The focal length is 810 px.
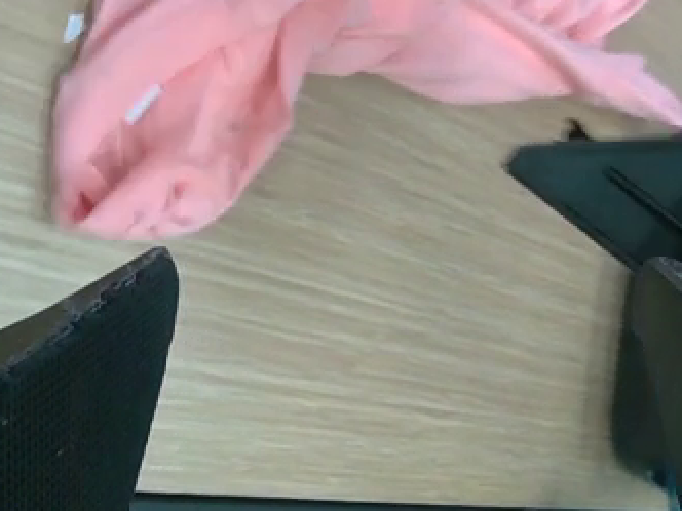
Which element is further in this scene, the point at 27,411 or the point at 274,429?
the point at 274,429

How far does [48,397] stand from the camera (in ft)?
0.33

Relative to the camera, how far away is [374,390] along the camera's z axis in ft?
1.82

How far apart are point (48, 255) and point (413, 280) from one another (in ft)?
0.81

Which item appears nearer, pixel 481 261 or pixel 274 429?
pixel 274 429

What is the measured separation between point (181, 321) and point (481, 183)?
257 mm

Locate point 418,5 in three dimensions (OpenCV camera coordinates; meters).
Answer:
(0.050, -0.162, 0.509)

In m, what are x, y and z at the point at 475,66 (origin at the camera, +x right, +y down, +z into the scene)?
(0.096, -0.135, 0.564)

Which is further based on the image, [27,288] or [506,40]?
[506,40]

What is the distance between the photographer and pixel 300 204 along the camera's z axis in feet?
1.66

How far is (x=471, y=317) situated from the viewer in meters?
0.61

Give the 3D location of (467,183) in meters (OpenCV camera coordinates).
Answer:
(0.095, -0.054, 0.596)

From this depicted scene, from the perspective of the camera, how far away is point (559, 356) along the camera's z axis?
67.9 centimetres

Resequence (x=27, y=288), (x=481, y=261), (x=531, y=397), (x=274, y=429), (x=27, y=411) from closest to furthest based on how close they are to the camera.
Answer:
1. (x=27, y=411)
2. (x=27, y=288)
3. (x=274, y=429)
4. (x=481, y=261)
5. (x=531, y=397)

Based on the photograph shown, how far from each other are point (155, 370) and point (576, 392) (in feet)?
2.01

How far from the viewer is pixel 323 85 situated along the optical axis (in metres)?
0.51

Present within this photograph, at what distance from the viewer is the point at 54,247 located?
41.7cm

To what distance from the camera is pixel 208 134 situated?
450mm

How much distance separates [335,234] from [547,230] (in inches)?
8.66

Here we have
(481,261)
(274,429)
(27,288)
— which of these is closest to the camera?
(27,288)

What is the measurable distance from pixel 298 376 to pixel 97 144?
19.0 cm

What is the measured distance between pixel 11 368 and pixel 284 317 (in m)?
0.41

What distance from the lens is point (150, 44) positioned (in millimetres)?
430
